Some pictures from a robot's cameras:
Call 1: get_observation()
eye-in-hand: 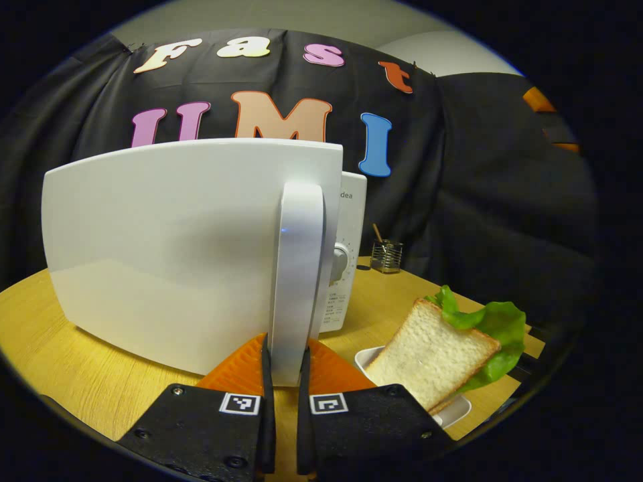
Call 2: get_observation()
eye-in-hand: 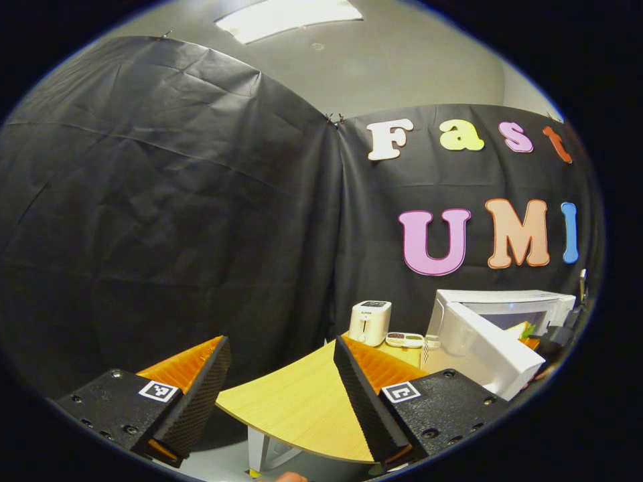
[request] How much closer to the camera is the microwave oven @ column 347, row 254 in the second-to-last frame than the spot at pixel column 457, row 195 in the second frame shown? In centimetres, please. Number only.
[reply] 50.8
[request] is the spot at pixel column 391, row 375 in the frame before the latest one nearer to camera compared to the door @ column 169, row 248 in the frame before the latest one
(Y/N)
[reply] N
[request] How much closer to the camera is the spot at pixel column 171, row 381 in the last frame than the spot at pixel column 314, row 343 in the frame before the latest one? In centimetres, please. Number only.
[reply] 5.5
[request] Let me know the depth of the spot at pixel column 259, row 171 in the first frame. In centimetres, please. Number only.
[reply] 9.4
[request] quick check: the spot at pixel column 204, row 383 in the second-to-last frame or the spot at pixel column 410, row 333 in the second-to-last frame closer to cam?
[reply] spot at pixel column 204, row 383 in the second-to-last frame
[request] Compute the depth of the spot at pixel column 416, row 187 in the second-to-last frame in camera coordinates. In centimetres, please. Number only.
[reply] 82.5
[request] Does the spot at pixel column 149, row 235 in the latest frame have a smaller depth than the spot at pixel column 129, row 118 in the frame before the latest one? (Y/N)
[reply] Y
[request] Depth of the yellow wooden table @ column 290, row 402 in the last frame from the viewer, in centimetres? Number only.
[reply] 29.5
